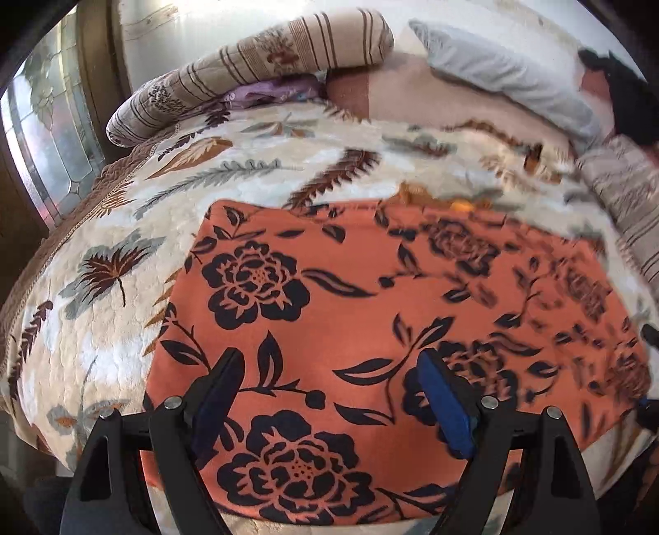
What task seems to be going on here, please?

It looks like a piece of fabric is being spread out or folded on a bed.

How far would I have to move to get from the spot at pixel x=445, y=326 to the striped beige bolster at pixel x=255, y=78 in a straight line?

0.569 m

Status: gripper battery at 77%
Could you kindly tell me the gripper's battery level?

It is at 77%.

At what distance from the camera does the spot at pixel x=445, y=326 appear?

0.149 m

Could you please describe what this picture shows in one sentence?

Two dark gripper arms reach toward an orange cloth with black flowers spread over a cream leaf-patterned quilt, with several pillows and a rolled striped cushion behind it.

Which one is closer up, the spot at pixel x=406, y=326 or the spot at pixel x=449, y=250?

The spot at pixel x=406, y=326

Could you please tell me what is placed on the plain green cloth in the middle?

The cloth in the middle is actually orange with a black floral pattern, not plain green.

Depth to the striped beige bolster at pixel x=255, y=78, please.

0.391 m

